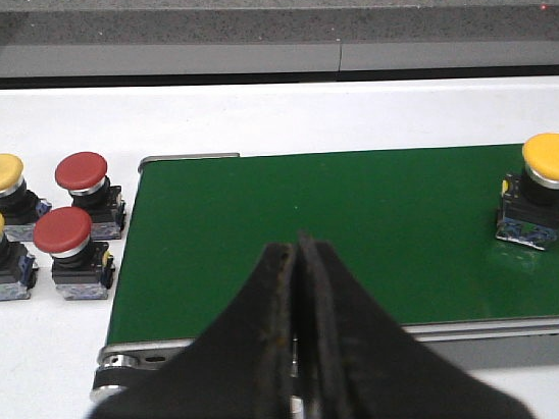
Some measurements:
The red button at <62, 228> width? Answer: Around 3.6cm, I'd say.
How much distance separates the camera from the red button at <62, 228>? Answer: The depth is 33.9cm.
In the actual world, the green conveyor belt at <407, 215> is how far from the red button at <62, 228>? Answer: The distance is about 23.7cm.
